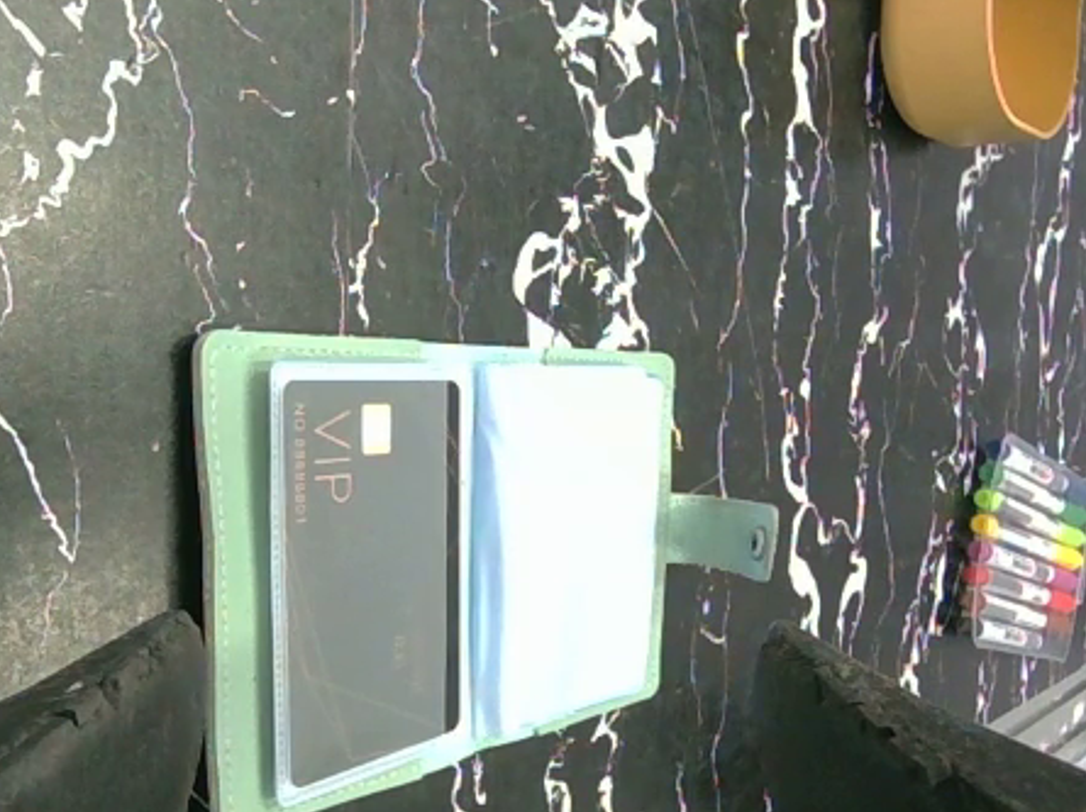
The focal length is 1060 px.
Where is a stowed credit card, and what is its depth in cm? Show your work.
Pixel: (369, 430)
Opposite edges: (369, 371), (369, 762)
Apparent span = 762 − 371 = 391 px
Actual span ≈ 8.7 cm
Distance from the camera = focal length × actual span ÷ apparent span = 1060 × 8.7 ÷ 391 = 23.6 cm
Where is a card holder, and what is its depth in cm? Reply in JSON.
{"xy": [584, 527], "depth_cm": 28.8}
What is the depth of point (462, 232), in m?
0.256
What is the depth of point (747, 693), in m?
0.376
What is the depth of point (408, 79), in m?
0.240
